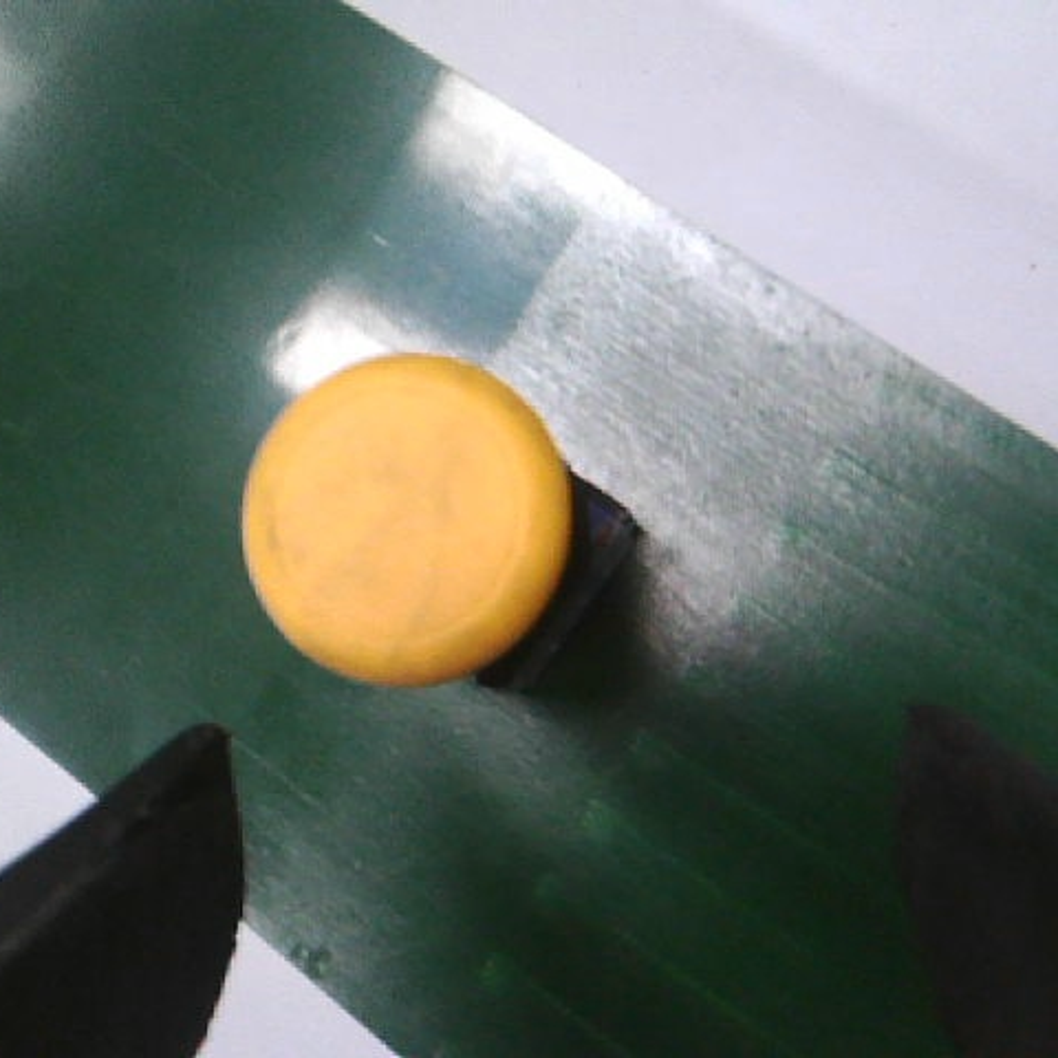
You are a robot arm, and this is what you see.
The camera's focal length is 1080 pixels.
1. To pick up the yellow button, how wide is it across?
3.8cm
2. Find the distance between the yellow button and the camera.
12.1cm
